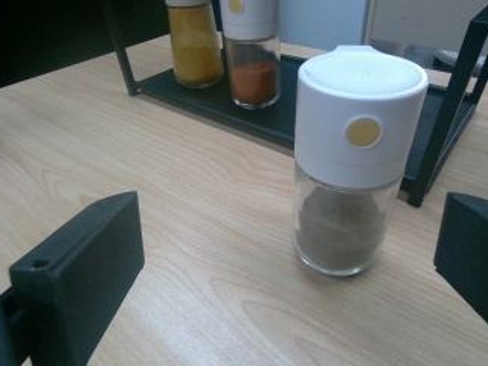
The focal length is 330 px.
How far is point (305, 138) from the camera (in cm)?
16.6
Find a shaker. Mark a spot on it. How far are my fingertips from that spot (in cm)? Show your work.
Where the fingertips would meet: pixel (285, 202), depth ≈ 11.2 cm
Shaker: pixel (354, 160), depth ≈ 15.6 cm
Ahead = object depth - fingertip depth = 15.6 - 11.2 = 4.4 cm
Right of the fingertips ≈ 3.6 cm
Down from the fingertips ≈ -1.7 cm
Straight-line distance = √(ahead² + right² + down²) = √(4.4² + 3.6² + (-1.7)²) = 5.9 cm
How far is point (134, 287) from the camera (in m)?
0.22
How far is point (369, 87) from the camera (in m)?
0.14
